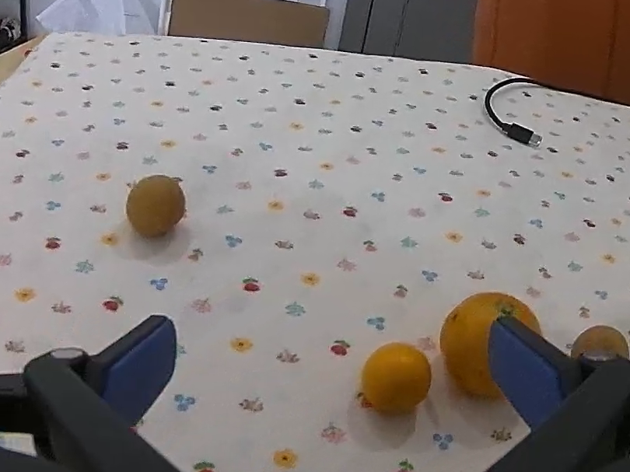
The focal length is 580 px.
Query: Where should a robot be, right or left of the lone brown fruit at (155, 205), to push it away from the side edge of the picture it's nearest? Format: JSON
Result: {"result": "left"}
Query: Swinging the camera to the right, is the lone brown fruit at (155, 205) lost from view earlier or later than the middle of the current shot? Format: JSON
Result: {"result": "earlier"}
